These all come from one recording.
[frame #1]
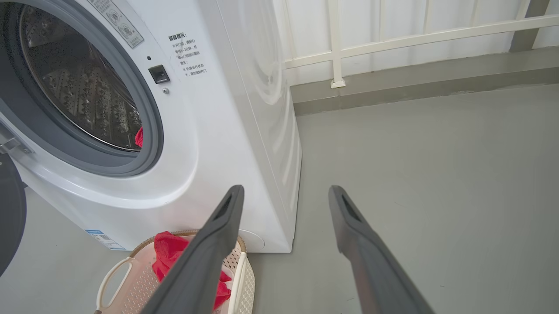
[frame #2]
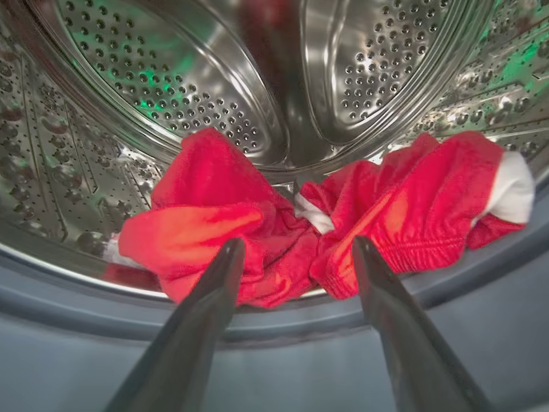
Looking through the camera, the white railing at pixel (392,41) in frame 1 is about 1.019 metres away.
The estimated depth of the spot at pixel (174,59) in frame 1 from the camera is 0.254 metres.
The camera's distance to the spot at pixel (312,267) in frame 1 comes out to 0.521 metres.
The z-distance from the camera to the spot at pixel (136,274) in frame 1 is 0.495 metres.
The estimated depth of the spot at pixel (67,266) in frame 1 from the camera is 0.720 metres.
